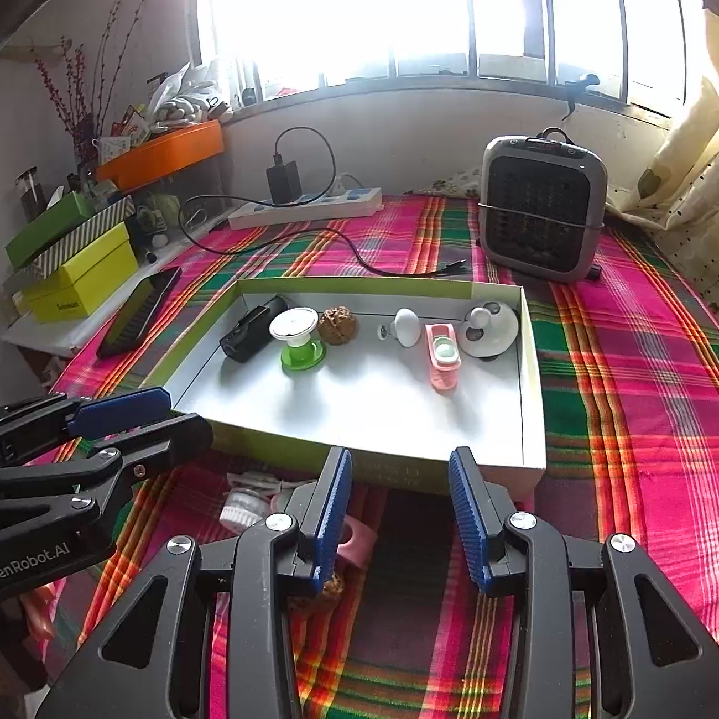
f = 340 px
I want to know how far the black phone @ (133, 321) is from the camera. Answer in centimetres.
About 30.0 centimetres from the camera.
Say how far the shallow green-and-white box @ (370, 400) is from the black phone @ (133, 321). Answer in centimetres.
roughly 30.6 centimetres
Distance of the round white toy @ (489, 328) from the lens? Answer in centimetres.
Close to 22.0 centimetres.
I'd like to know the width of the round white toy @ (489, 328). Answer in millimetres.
About 37 millimetres.
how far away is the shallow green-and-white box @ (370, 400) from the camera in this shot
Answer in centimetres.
It's 20.9 centimetres away.
